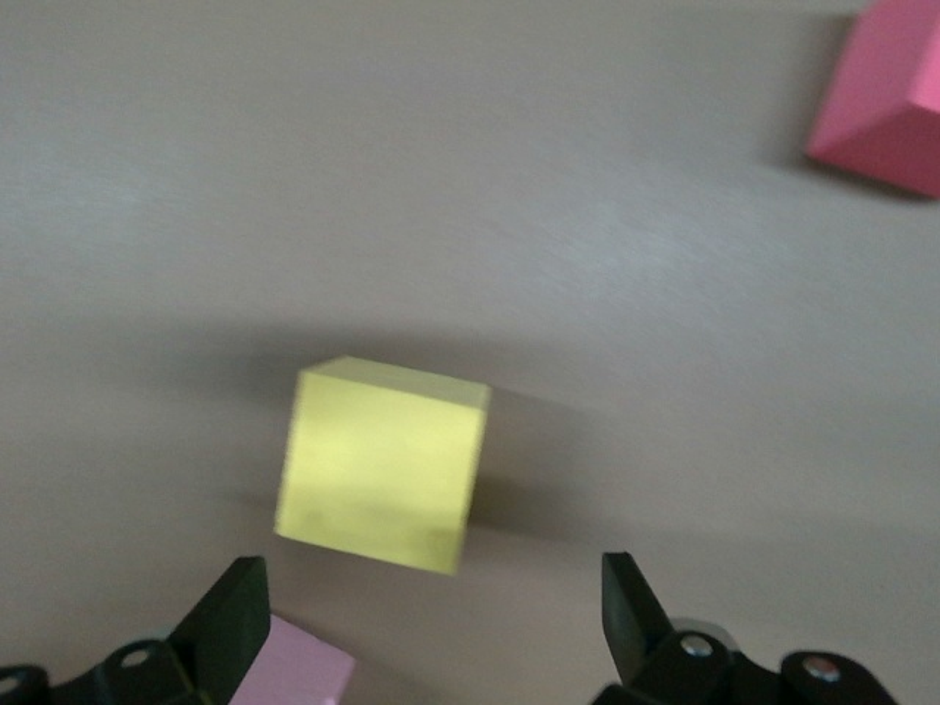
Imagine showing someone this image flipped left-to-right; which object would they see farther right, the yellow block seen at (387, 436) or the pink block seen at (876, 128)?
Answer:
the yellow block
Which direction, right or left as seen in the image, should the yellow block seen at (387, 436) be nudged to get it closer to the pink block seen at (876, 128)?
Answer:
right
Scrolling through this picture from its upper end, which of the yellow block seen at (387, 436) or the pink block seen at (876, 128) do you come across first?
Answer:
the pink block
